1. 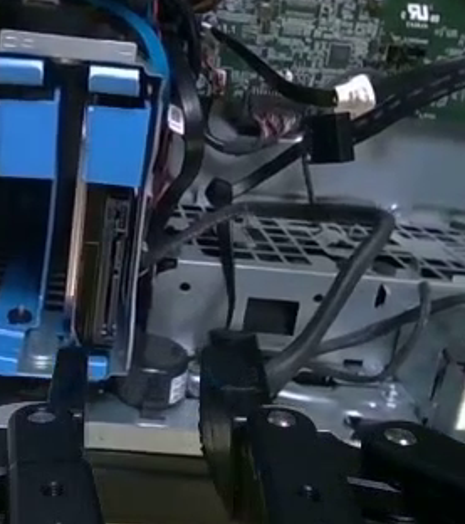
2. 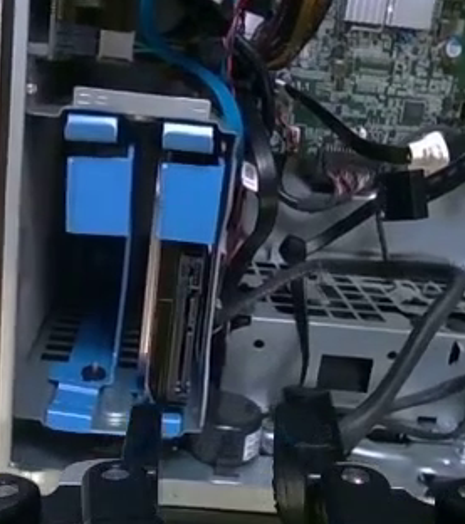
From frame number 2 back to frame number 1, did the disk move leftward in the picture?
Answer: yes
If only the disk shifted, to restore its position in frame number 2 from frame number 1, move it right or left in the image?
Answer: right
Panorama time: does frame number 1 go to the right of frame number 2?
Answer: yes
